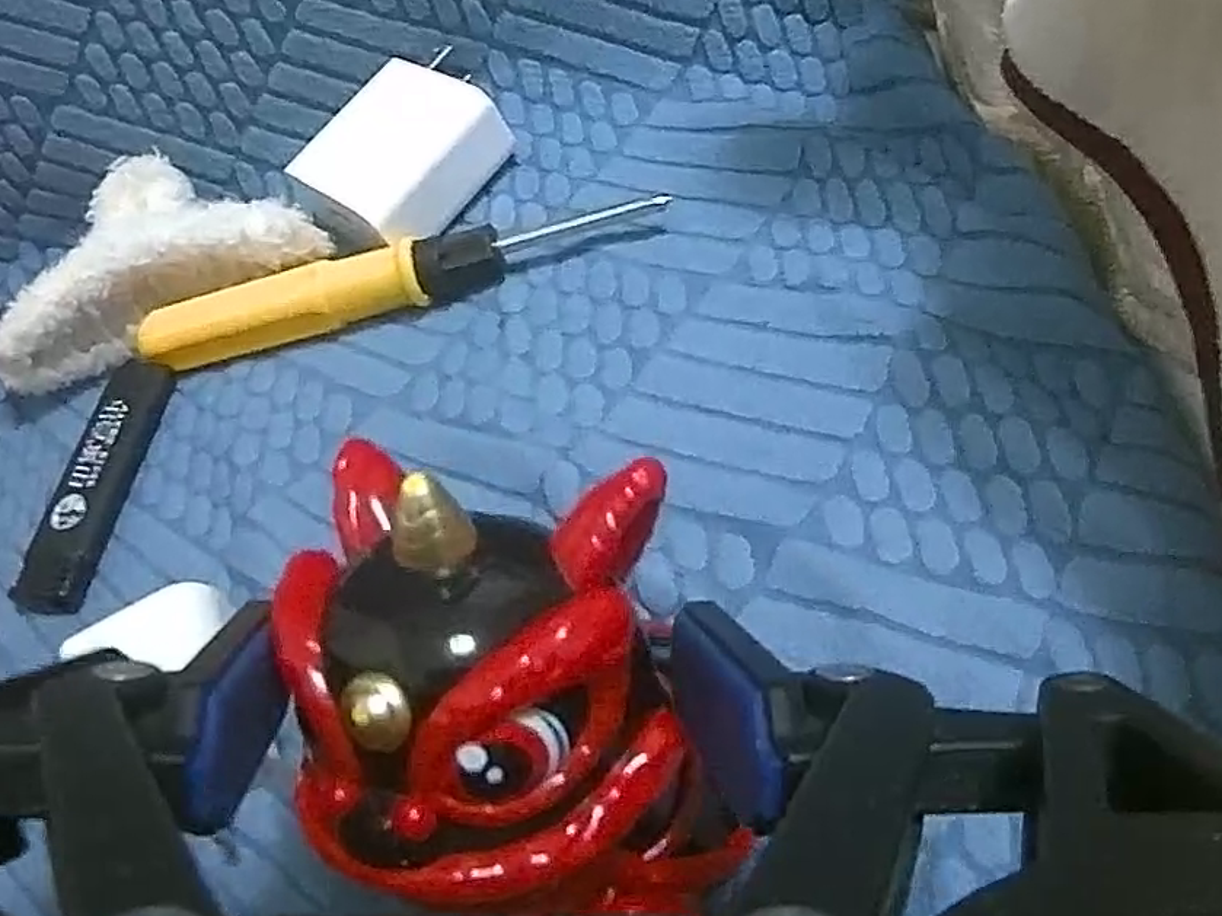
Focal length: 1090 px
Dragging both straight at the camera, does the figurine reach it after the white block at pixel (415, 139)? -> no
Moving the white block at pixel (415, 139) and the figurine only sideways so that one eclipses the other as seen from the camera, which gets eclipsed, the white block at pixel (415, 139) or the figurine? -> the white block
Is the pixel column number of the white block at pixel (415, 139) higher than that of the image's centre column? -> no
